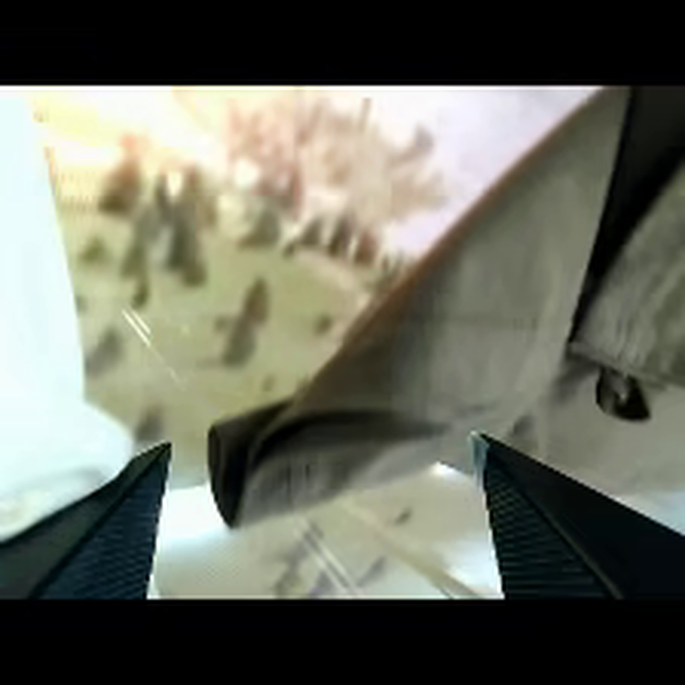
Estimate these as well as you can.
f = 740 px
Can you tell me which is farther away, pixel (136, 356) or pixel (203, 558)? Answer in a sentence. When pixel (136, 356) and pixel (203, 558) are compared by camera distance, the farther is pixel (203, 558).
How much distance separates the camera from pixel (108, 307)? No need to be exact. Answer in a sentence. From where the picture was taken, pixel (108, 307) is about 19 cm away.
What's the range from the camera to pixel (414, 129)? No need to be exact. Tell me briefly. The depth at pixel (414, 129) is 21 cm.
